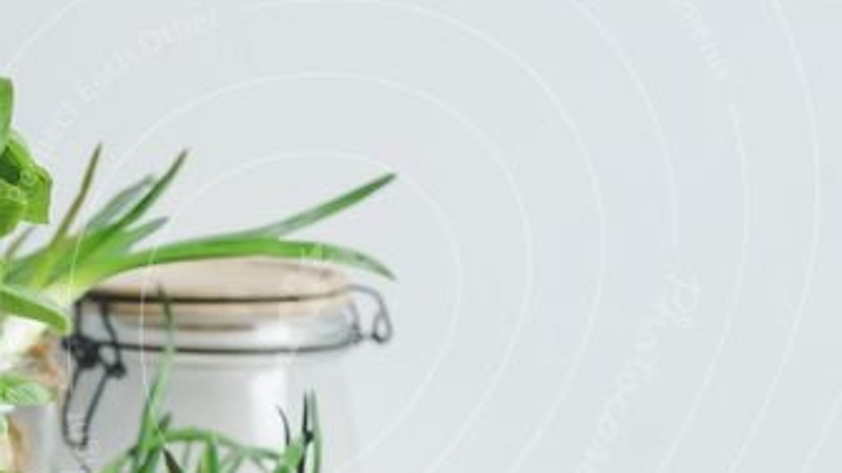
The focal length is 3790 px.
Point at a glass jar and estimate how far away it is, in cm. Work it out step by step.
Pixel: (222, 363)
Endpoints: (66, 348), (343, 378)
Span in pixels = sqrt((343 - 66)^2 + (378 - 348)^2) = 279 px
Actual span: about 11.5 cm
Distance = focal length * actual span / span in pixels = 3790 * 11.5 / 279 = 156.2 cm
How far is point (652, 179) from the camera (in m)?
1.680
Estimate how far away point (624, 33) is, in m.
1.672
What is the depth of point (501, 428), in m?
1.689
